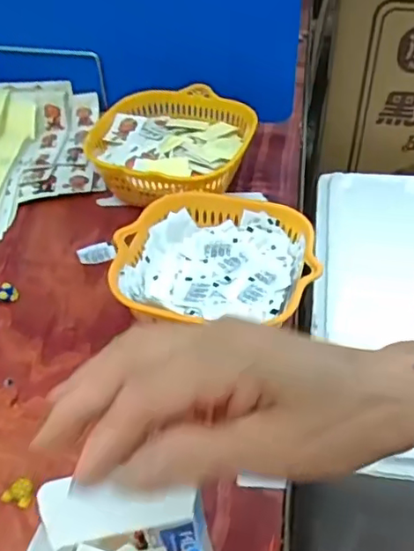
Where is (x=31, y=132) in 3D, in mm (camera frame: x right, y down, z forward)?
(-190, -154, 630)

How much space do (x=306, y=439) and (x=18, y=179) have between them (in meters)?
0.464

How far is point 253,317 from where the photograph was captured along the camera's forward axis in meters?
0.407

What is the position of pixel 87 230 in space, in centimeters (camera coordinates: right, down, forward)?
(-11.1, -4.2, 53.5)

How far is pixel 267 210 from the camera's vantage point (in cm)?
45.4

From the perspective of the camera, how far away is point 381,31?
65.4 centimetres

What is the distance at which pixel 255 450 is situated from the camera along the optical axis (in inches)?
7.88

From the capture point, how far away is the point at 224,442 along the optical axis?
0.202 m

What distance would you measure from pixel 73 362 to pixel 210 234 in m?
0.149

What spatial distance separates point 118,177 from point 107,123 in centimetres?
9.3

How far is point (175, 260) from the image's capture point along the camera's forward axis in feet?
1.491

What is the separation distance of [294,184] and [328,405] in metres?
0.388

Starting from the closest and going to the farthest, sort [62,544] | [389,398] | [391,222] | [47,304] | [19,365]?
[389,398], [62,544], [19,365], [47,304], [391,222]

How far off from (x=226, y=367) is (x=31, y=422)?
0.239m

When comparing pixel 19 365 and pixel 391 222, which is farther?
pixel 391 222

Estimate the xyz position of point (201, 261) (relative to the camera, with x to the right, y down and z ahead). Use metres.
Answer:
(-0.004, -0.011, 0.449)

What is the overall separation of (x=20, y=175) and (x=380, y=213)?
17.17 inches

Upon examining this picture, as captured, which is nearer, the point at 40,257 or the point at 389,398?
the point at 389,398

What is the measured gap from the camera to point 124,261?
0.421 metres

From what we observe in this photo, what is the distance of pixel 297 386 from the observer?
0.201 meters

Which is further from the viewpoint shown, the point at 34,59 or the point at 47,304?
the point at 34,59

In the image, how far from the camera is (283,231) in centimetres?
45.3

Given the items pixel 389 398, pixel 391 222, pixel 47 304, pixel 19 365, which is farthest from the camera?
pixel 391 222
